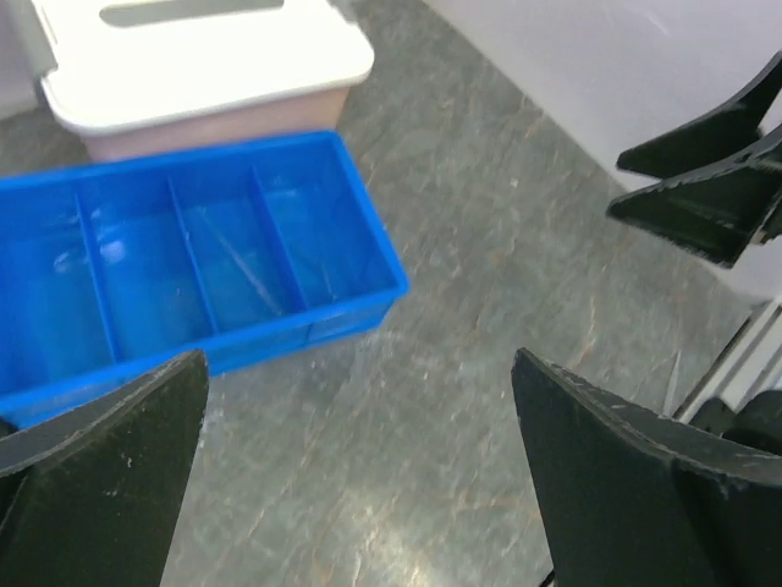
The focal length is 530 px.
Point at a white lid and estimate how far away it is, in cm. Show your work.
Pixel: (139, 76)
Opposite edges: (56, 67), (370, 67)
Size in the image = 370 − 56 = 314 px
Physical size ≈ 27.0 cm
Distance = focal length × physical size / size in the image = 530 × 27.0 / 314 = 45.6 cm
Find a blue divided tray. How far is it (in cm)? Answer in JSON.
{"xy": [211, 250], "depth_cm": 54.0}
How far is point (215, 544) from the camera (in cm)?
43.0
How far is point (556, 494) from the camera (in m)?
0.116
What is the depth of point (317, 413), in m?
0.498
